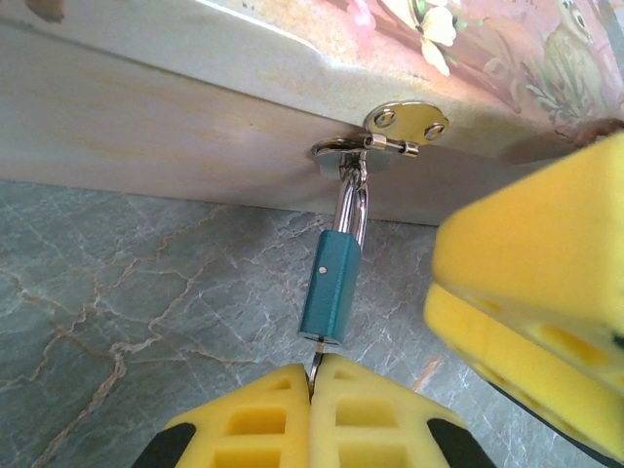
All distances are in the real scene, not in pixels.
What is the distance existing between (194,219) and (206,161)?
32 millimetres

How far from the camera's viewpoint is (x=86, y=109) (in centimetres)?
8.3

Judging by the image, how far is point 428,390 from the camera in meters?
0.170

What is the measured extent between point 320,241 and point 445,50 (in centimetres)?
5.2

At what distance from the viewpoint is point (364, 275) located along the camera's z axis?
168mm

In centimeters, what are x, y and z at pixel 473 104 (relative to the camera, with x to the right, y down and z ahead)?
(3.8, -3.0, 8.8)

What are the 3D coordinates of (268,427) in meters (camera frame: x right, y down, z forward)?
(-0.007, 0.037, 0.073)

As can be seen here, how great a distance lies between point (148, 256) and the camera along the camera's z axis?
0.124m

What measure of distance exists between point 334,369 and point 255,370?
55mm

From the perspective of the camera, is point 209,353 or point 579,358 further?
point 209,353

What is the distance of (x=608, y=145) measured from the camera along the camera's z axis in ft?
0.198

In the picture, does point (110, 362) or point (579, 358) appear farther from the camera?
point (110, 362)

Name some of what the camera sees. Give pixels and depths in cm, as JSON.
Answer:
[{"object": "tin", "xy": [146, 107], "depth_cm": 8.3}]

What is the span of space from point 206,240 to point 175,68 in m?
0.076

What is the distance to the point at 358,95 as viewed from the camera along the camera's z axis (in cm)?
7.7

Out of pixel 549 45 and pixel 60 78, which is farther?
pixel 549 45

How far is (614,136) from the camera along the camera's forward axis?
0.062 m

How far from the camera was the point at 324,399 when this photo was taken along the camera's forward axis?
7.1cm
